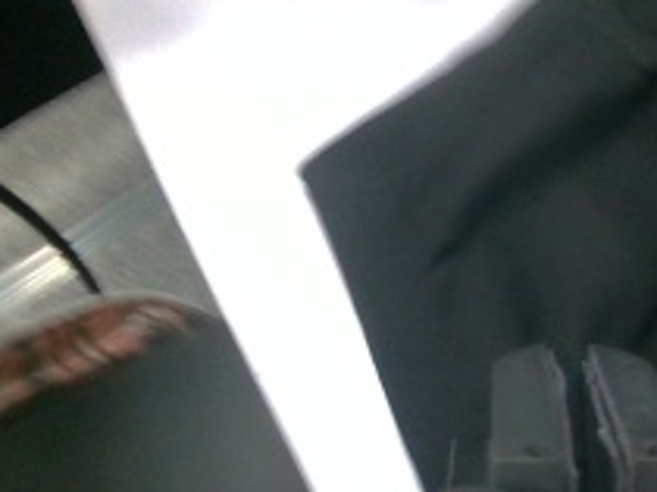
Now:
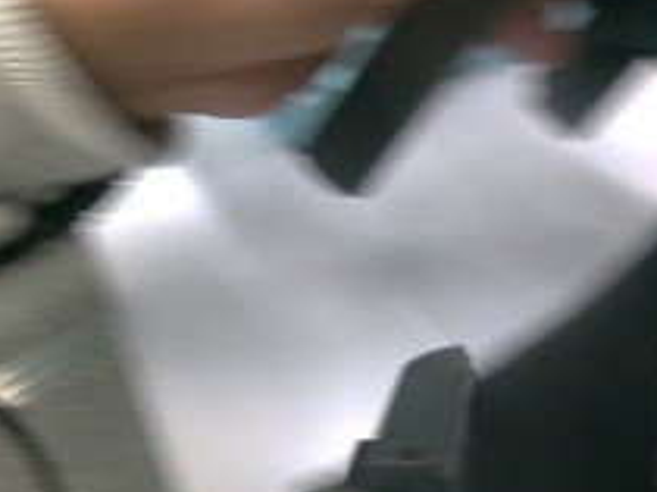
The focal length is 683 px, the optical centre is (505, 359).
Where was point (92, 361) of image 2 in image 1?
[142, 225]
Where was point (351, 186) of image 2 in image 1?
out of view
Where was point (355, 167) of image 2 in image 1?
out of view
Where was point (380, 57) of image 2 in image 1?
out of view
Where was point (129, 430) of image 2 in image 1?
[183, 286]
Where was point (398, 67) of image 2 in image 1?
out of view
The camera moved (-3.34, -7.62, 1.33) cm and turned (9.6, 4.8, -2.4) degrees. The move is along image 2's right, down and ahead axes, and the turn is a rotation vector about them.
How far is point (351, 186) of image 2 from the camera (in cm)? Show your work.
In image 1: out of view, so can't triangulate
Estimated depth ~ 20.6 cm
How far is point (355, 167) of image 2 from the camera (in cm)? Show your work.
In image 1: out of view, so can't triangulate
Estimated depth ~ 20.3 cm
